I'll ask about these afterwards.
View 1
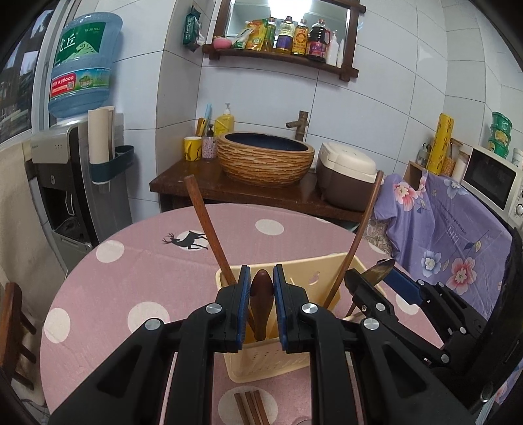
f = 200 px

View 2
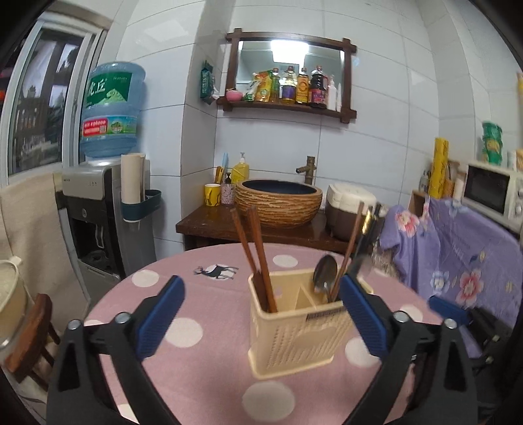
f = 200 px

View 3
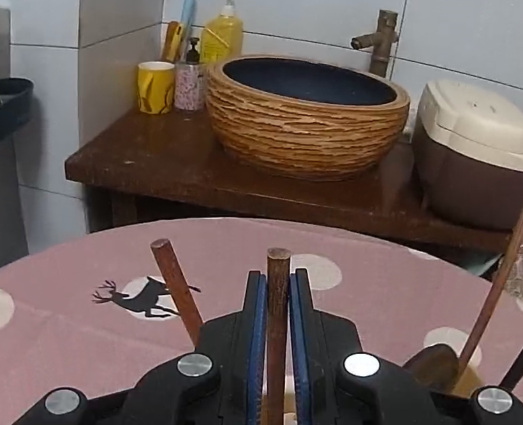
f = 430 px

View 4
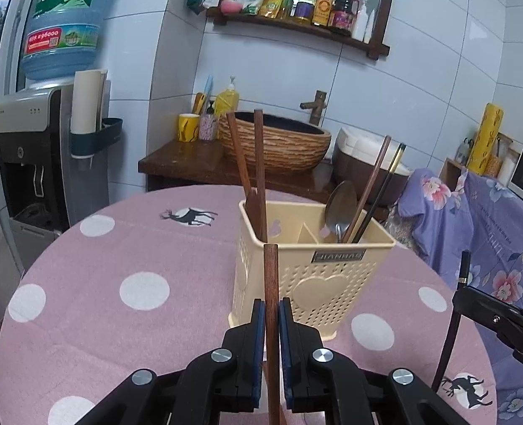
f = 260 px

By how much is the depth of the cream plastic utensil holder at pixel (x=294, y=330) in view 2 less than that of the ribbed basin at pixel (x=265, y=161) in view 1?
16.6 in.
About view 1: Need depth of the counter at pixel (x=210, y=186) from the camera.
25.2 in.
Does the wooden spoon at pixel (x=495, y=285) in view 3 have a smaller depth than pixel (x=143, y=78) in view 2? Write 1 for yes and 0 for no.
1
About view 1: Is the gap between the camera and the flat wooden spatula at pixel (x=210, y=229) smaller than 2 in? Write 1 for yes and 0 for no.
0
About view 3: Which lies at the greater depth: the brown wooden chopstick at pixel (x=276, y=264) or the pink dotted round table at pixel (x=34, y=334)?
The pink dotted round table.
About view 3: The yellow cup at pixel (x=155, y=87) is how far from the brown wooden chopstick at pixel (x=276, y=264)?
33.6 in.
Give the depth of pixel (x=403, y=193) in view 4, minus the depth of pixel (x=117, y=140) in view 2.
7.4 in.
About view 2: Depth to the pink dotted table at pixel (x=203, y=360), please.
9.6 in.
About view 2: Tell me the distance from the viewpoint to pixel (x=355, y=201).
24.8 in.
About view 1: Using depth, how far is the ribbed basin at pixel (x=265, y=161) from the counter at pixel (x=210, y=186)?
7.9 in.
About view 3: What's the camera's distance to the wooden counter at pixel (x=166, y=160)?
28.6 in.
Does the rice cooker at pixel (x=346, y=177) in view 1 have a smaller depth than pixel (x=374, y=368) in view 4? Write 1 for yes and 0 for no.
0
